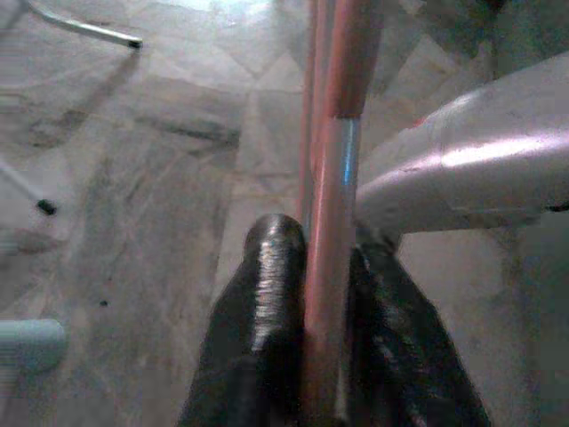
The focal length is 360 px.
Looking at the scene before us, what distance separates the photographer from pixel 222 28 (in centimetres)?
104.0

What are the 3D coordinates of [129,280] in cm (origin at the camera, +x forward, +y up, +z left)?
(72.5, -13.4, 31.9)

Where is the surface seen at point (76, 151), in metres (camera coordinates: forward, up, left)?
(0.832, 0.146, 0.492)

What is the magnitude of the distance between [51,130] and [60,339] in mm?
495

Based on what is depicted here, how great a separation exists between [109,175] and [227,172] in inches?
10.38

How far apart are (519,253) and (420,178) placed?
0.796 m

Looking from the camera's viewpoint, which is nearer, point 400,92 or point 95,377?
point 95,377

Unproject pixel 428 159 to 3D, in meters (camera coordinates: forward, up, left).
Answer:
(0.249, 0.038, -0.098)

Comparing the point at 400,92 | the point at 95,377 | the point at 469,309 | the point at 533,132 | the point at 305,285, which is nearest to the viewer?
the point at 305,285

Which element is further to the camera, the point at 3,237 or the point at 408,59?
the point at 408,59

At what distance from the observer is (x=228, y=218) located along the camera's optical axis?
2.640 feet

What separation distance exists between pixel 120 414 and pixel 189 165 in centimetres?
52.0

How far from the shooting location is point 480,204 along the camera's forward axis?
0.233m

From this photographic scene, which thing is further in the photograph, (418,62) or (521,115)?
(418,62)

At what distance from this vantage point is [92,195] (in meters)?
0.791

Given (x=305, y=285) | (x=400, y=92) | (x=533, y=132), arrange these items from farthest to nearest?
(x=400, y=92)
(x=533, y=132)
(x=305, y=285)

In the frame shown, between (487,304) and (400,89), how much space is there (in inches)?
24.55

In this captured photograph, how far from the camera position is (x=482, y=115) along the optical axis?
0.222m

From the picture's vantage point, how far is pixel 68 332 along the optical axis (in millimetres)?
676

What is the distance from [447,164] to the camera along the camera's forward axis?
0.778 feet

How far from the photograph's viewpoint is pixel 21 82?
2.906 feet

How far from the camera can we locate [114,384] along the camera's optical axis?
0.650m

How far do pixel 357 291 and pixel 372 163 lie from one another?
0.826 ft
